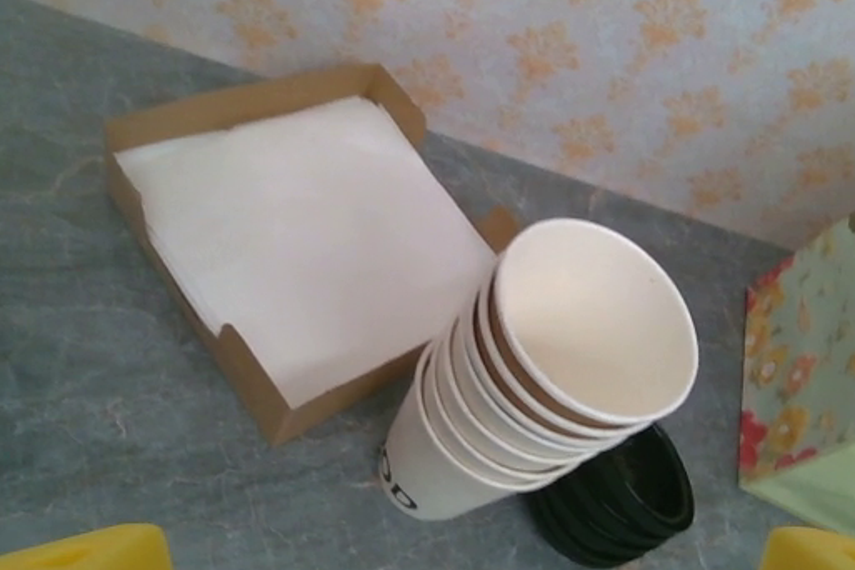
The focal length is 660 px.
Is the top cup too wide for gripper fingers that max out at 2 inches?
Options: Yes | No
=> Yes
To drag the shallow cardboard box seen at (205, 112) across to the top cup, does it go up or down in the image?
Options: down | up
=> down
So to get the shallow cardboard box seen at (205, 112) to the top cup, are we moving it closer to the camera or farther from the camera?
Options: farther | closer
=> closer
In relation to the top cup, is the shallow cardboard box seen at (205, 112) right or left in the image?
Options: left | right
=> left
